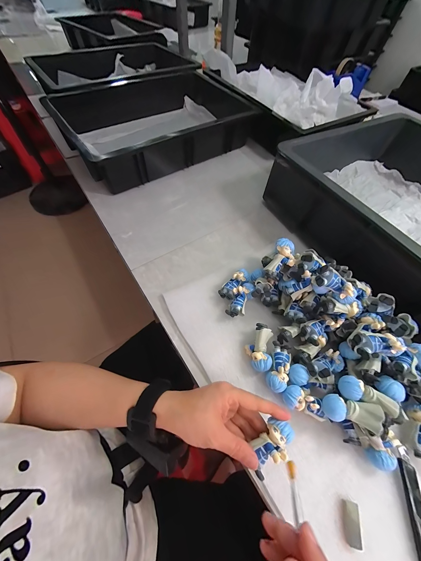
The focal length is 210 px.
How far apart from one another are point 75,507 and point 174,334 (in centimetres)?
19.2

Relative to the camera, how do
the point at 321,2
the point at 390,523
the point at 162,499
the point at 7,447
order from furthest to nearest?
the point at 321,2, the point at 162,499, the point at 390,523, the point at 7,447

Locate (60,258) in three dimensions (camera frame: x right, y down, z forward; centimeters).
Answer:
(-112.6, -16.7, 155.6)

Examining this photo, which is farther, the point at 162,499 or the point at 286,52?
the point at 286,52

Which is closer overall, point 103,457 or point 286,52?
point 103,457

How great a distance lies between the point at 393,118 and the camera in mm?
479

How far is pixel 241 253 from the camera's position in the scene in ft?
1.317

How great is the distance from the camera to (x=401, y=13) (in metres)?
1.425

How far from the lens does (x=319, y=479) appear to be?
0.240 metres

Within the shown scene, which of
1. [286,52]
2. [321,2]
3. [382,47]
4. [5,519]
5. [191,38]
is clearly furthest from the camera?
[382,47]

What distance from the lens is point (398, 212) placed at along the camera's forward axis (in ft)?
1.577

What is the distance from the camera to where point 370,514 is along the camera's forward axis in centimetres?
22.8

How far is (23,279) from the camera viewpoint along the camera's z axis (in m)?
1.528

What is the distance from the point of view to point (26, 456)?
17.7 centimetres

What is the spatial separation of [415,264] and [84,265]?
1808mm

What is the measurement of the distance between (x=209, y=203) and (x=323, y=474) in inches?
18.80

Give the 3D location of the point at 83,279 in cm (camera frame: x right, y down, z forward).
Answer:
(-99.9, -0.8, 163.0)

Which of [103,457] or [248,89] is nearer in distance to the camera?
[103,457]

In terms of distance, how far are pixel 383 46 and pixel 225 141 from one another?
2122 millimetres

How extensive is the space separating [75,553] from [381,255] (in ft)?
1.568

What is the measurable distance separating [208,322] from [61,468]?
0.220m

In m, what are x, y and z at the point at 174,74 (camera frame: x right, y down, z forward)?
(-0.107, -0.612, 0.614)

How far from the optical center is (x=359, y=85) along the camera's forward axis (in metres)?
0.748
